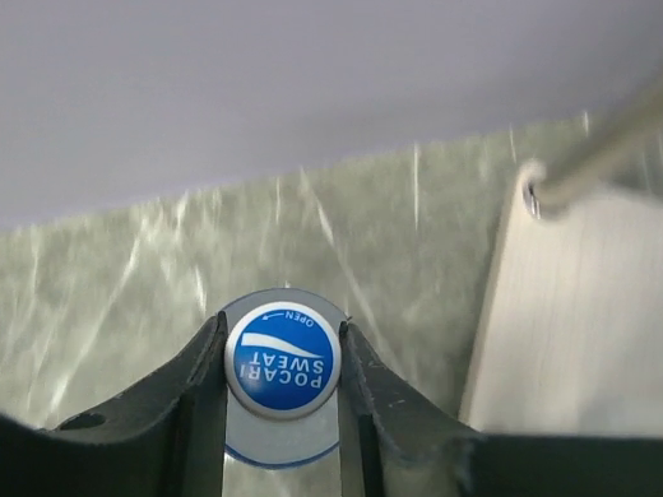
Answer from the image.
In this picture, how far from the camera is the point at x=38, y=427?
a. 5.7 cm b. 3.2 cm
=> b. 3.2 cm
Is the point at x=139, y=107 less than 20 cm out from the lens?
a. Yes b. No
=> b. No
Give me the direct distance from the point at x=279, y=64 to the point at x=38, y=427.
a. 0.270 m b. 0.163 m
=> a. 0.270 m
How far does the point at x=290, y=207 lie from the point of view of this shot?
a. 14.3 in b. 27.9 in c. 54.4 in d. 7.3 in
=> a. 14.3 in
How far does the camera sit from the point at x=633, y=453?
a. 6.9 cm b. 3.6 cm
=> b. 3.6 cm
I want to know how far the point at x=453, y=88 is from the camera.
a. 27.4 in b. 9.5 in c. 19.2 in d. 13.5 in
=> d. 13.5 in
